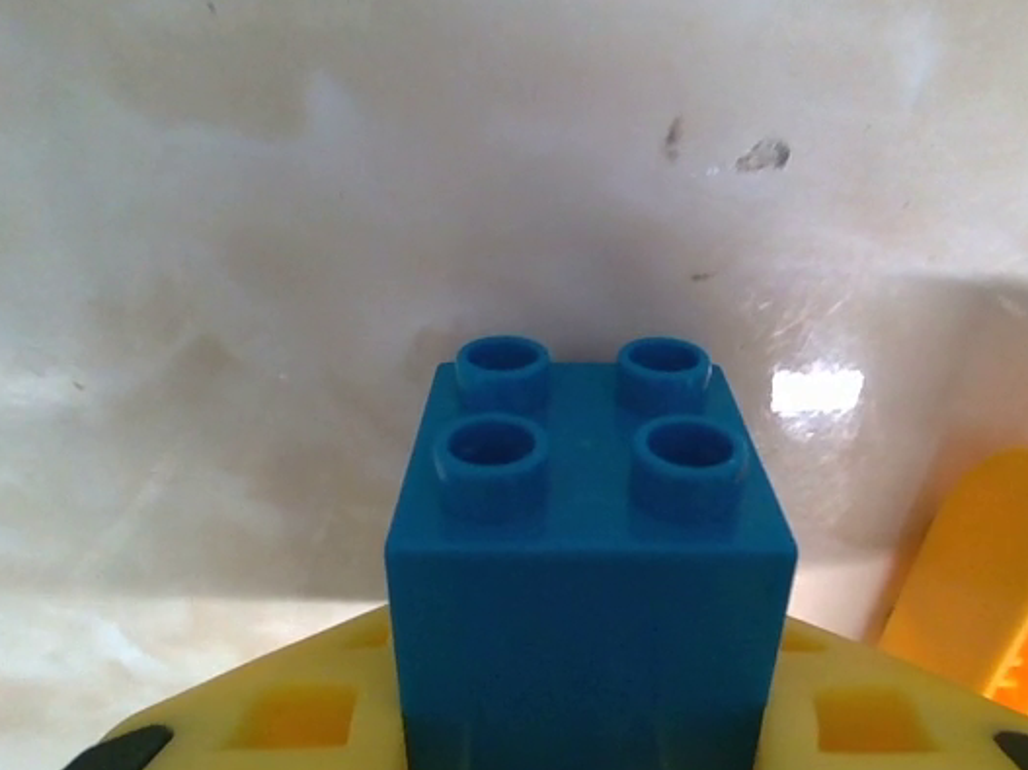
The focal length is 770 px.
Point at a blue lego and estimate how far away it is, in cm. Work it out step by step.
Location: (590, 556)
Opposite edges: (389, 582), (790, 582)
Span in pixels = 790 - 389 = 401 px
Real span ~ 3.0 cm
Distance = focal length * real span / span in pixels = 770 * 3.0 / 401 = 5.8 cm
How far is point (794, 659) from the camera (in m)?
0.075
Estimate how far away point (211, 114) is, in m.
0.075
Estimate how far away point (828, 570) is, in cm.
10.4
